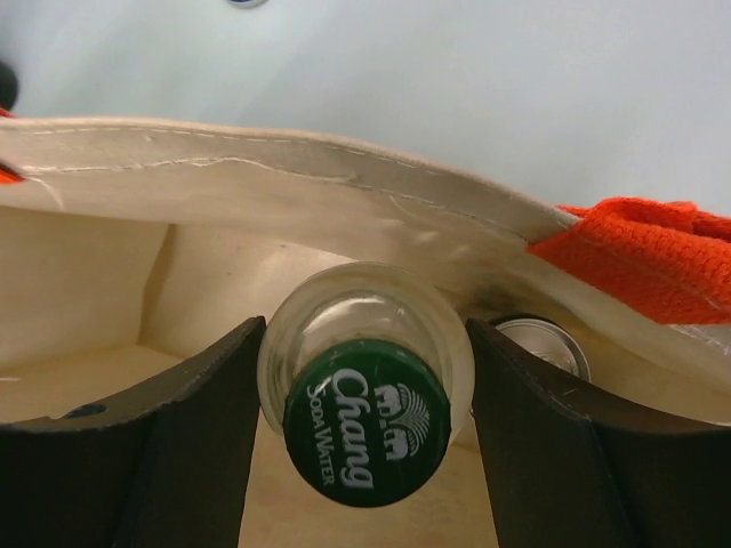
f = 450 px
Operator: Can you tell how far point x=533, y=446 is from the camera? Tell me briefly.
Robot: Its depth is about 86 millimeters.
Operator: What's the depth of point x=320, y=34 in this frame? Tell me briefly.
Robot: Point x=320, y=34 sits about 356 millimeters away.
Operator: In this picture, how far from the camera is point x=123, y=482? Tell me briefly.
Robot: 62 millimeters or so.
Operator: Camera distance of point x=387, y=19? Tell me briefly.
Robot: It's roughly 351 millimeters from the lens.
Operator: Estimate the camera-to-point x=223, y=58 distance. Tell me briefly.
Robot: About 363 millimeters from the camera.
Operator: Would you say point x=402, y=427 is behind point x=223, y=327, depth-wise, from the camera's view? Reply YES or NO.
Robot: NO.
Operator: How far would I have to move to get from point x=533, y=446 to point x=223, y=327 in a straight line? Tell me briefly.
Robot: I get 281 millimeters.
